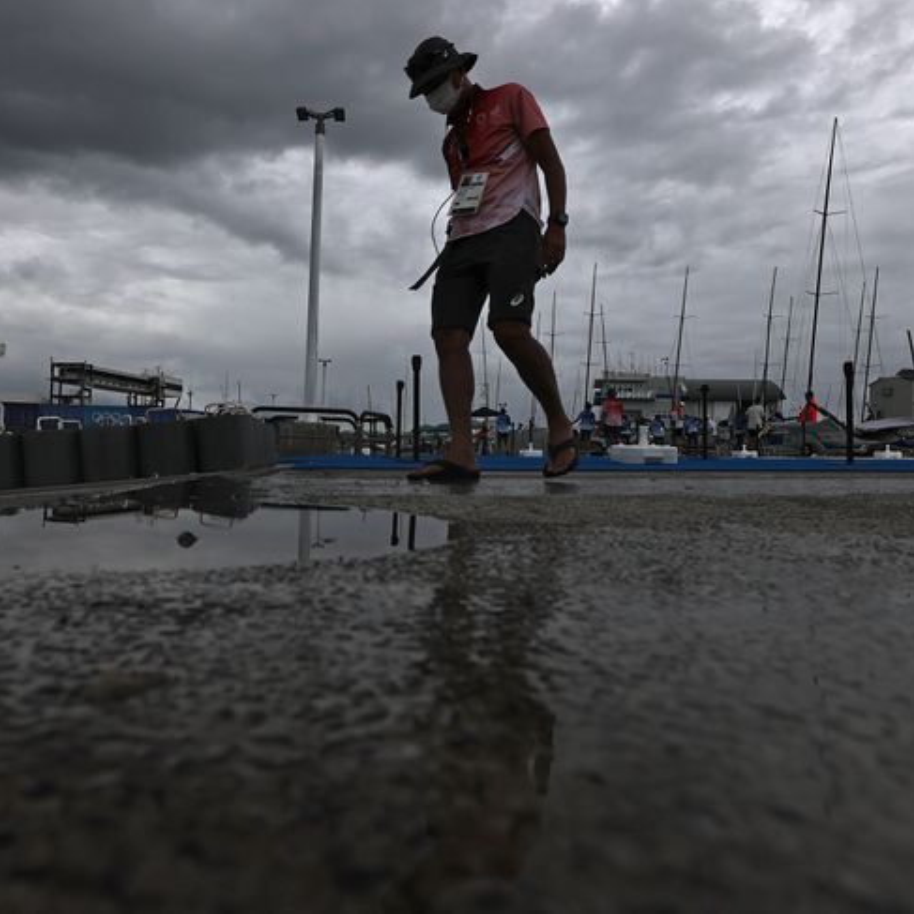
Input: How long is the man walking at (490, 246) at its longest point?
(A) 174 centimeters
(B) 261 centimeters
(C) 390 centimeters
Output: A
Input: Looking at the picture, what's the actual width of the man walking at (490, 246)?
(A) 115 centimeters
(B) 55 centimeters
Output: B
